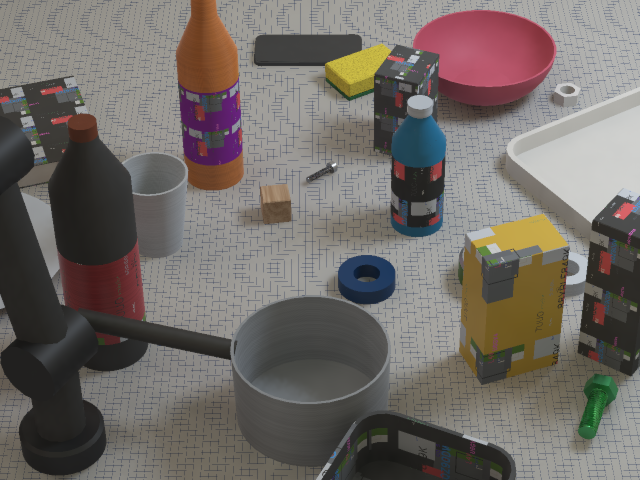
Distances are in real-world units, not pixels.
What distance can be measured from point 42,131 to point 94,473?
0.60 m

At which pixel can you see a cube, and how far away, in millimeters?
[275,204], 2058 millimeters

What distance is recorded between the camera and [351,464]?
1.72 m

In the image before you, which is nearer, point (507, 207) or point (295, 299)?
point (295, 299)

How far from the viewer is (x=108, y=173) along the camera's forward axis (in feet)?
5.67

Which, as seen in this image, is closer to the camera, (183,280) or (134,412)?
(134,412)

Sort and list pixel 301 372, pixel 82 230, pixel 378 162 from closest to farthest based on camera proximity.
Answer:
1. pixel 82 230
2. pixel 301 372
3. pixel 378 162

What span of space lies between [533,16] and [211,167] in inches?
24.25

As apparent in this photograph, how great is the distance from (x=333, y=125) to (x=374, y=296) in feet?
1.21

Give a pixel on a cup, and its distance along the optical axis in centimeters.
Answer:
(158, 201), 195.9 centimeters

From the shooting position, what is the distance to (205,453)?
177.1 cm

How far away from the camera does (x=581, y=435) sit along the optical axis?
1.77 metres

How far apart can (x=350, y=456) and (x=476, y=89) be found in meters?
0.67

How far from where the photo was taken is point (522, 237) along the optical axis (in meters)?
1.77

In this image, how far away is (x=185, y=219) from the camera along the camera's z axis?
208.6cm

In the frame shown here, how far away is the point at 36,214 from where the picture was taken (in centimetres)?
207.4

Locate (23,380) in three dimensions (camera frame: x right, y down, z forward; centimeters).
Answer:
(-29.9, 14.2, 167.9)

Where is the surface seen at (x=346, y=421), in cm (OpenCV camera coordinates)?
(2.7, 18.8, 172.1)

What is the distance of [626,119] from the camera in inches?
88.08
